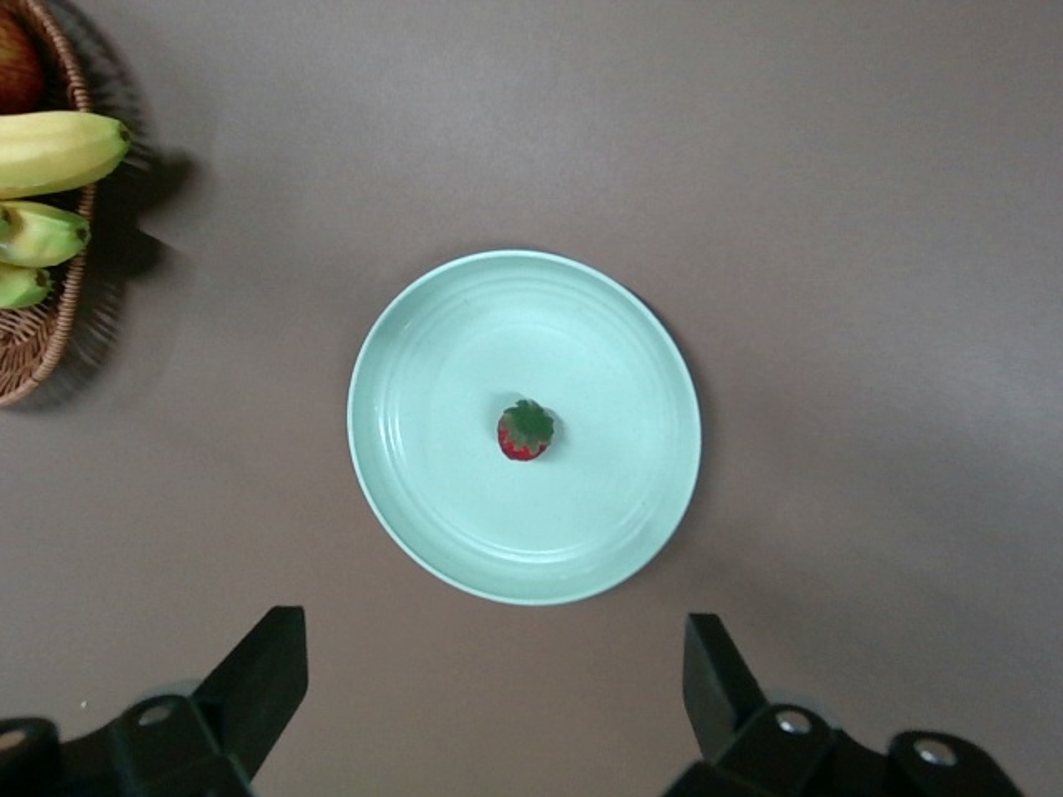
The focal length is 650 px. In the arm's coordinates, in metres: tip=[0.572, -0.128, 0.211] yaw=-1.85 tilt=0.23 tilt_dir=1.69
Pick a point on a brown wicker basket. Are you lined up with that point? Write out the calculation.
Brown wicker basket: at (35, 332)
Spot straight below the gripper: (594, 452)
Gap right in the image ≈ -0.375 m
Gap up in the image ≈ 0.069 m
Image right, in the arm's axes = (cos(yaw), sin(yaw)) = (cos(-1.85), sin(-1.85)) = (-0.276, -0.961)
Image up, in the arm's axes = (-sin(yaw), cos(yaw)) = (0.961, -0.276)
Move = gap right * image right + gap up * image up = -0.375 * (-0.276, -0.961) + 0.069 * (0.961, -0.276) = (0.170, 0.341) m
Goal = tip + move = (0.572, -0.128) + (0.170, 0.341) = (0.742, 0.213) m
Length of the move = sqrt(0.170^2 + 0.341^2) = 0.381 m
Lined up (within 0.02 m)? 0.381 >= 0.02, so no
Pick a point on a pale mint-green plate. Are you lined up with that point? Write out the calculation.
Pale mint-green plate: at (492, 331)
Spot straight below the gripper: (594, 452)
Gap right in the image ≈ -0.057 m
Gap up in the image ≈ 0.069 m
Image right, in the arm's axes = (cos(yaw), sin(yaw)) = (cos(-1.85), sin(-1.85)) = (-0.276, -0.961)
Image up, in the arm's axes = (-sin(yaw), cos(yaw)) = (0.961, -0.276)
Move = gap right * image right + gap up * image up = -0.057 * (-0.276, -0.961) + 0.069 * (0.961, -0.276) = (0.082, 0.036) m
Goal = tip + move = (0.572, -0.128) + (0.082, 0.036) = (0.654, -0.092) m
Length of the move = sqrt(0.082^2 + 0.036^2) = 0.090 m
Lined up (within 0.02 m)? 0.090 >= 0.02, so no
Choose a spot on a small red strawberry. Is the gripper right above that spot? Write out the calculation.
Small red strawberry: at (525, 427)
Spot straight below the gripper: (594, 452)
Gap right in the image ≈ -0.034 m
Gap up in the image ≈ 0.018 m
Image right, in the arm's axes = (cos(yaw), sin(yaw)) = (cos(-1.85), sin(-1.85)) = (-0.276, -0.961)
Image up, in the arm's axes = (-sin(yaw), cos(yaw)) = (0.961, -0.276)
Move = gap right * image right + gap up * image up = -0.034 * (-0.276, -0.961) + 0.018 * (0.961, -0.276) = (0.027, 0.028) m
Goal = tip + move = (0.572, -0.128) + (0.027, 0.028) = (0.599, -0.100) m
Length of the move = sqrt(0.027^2 + 0.028^2) = 0.039 m
Lined up (within 0.02 m)? 0.039 >= 0.02, so no
